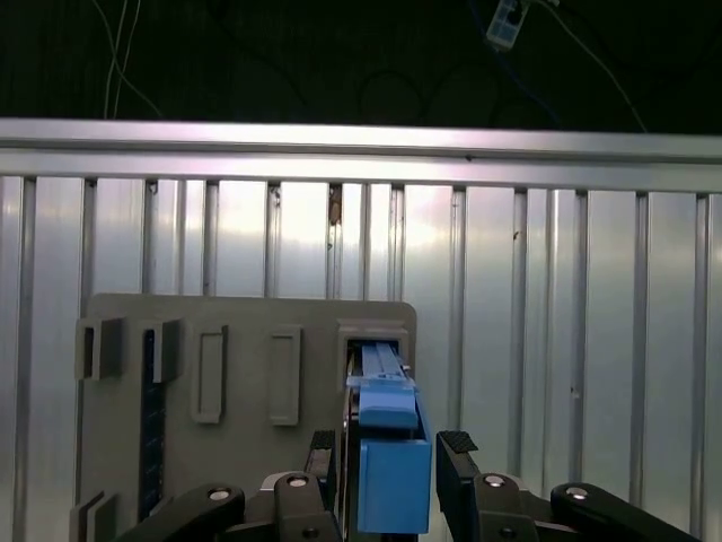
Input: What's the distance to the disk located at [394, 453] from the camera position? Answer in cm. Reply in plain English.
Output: The distance from the camera to the disk located at [394, 453] is 12.7 cm.
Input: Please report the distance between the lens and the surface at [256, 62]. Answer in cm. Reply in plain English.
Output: In camera coordinates, the surface at [256, 62] has a depth of 112.8 cm.
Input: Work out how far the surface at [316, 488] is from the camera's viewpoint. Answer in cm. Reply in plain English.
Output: Looking through the camera, the surface at [316, 488] is about 11.0 cm away.
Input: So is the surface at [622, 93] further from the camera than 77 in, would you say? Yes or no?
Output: no
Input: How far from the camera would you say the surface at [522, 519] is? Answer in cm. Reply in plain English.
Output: The surface at [522, 519] sits 9.6 cm from the camera.
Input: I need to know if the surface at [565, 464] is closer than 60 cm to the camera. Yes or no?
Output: yes
